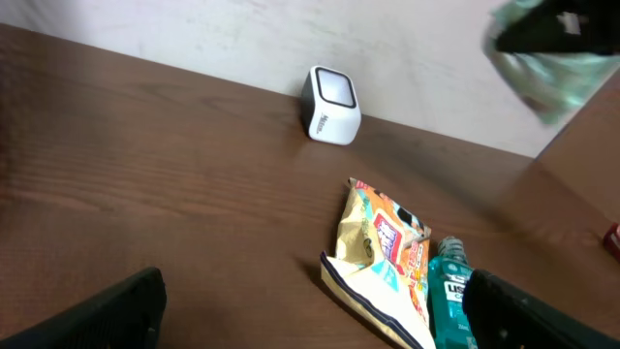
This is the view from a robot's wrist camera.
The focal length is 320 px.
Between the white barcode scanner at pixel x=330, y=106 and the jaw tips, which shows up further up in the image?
The white barcode scanner at pixel x=330, y=106
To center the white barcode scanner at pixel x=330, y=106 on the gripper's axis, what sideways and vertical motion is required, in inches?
Right by 1.2 inches, down by 2.0 inches
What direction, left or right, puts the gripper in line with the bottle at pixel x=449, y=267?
Right
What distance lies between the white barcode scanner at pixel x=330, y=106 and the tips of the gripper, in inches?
Around 17.3 inches
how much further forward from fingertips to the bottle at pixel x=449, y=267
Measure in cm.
Around 20.4 centimetres
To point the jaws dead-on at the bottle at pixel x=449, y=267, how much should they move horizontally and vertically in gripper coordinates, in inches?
Right by 6.1 inches, down by 7.0 inches
